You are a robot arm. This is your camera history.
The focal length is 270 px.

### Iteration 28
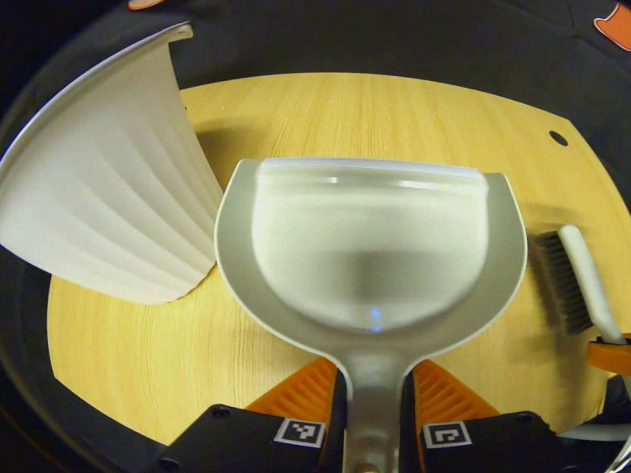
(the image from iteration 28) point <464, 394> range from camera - 7.7 centimeters.

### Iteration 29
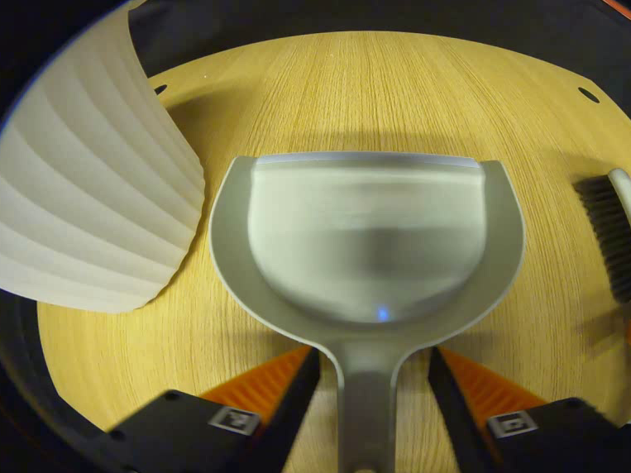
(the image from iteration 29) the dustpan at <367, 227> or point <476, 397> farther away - The dustpan at <367, 227>.
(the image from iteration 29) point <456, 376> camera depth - 7.9 centimeters.
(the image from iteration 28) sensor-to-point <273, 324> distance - 12.9 centimeters.
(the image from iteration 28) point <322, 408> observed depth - 8.2 centimeters.
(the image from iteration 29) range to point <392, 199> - 13.8 centimeters.
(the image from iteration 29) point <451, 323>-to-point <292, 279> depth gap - 3.8 centimeters.
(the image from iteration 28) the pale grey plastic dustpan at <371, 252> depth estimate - 15.9 centimeters.
